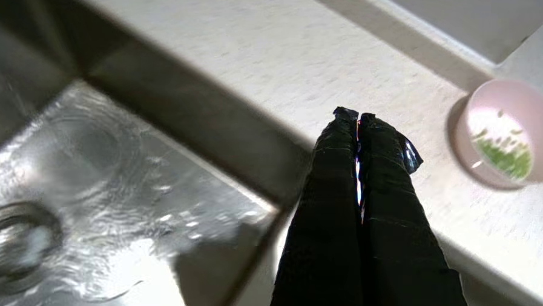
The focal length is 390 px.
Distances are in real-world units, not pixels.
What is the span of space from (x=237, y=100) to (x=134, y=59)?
152mm

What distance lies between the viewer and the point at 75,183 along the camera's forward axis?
58.3 centimetres

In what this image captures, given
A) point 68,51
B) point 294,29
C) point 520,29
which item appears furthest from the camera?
point 68,51

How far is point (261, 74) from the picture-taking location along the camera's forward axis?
43.6 centimetres

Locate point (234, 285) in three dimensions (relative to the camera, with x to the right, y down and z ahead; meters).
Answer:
(-0.050, 0.186, 0.555)

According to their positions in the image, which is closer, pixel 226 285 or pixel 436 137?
pixel 436 137

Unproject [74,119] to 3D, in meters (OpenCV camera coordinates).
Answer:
(-0.288, -0.049, 0.615)

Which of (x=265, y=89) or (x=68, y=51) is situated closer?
(x=265, y=89)

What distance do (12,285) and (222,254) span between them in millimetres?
259

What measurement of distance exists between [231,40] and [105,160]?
0.282 m

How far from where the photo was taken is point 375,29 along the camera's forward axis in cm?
46.4

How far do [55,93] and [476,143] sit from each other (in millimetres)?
580

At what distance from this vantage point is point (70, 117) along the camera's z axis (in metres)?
0.615

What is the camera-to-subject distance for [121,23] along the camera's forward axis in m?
0.447

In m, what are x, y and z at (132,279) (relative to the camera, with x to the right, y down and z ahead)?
(-0.184, 0.170, 0.548)

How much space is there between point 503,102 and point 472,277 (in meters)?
0.206

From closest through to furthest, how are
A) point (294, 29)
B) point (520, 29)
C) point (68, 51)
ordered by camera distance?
point (520, 29) < point (294, 29) < point (68, 51)

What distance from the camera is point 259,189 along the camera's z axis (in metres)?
0.593

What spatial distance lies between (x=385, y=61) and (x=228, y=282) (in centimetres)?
36.3

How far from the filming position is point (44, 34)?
1.724 ft

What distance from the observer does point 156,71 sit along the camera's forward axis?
1.594ft

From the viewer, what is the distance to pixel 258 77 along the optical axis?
1.426 ft

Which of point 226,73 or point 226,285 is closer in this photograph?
point 226,73
